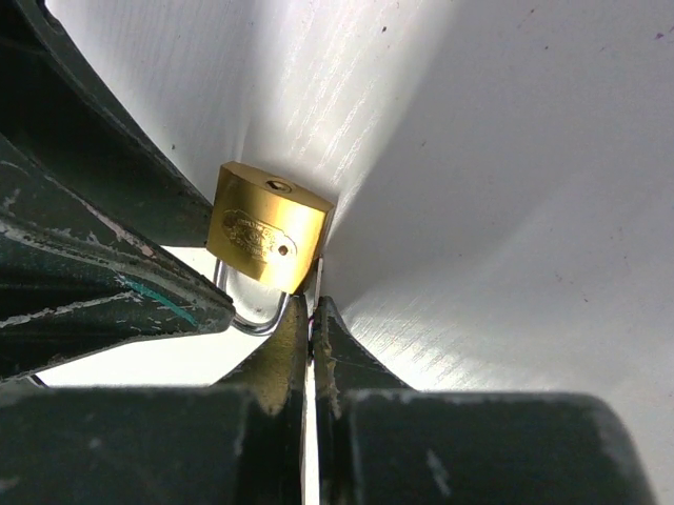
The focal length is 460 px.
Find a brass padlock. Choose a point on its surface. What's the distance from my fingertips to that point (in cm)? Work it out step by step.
Where the fingertips would meet: pixel (311, 305), depth ≈ 15.0 cm
Brass padlock: pixel (271, 215), depth ≈ 13.3 cm
Ahead = object depth − fingertip depth = 13.3 − 15.0 = -1.7 cm
Right of the fingertips ≈ -1.2 cm
Down from the fingertips ≈ -2.8 cm
Total distance = √(ahead² + right² + down²) = √((-1.7)² + (-1.2)² + (-2.8)²) = 3.5 cm
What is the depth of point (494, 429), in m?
0.03
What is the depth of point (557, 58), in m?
0.10
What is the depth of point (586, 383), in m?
0.12
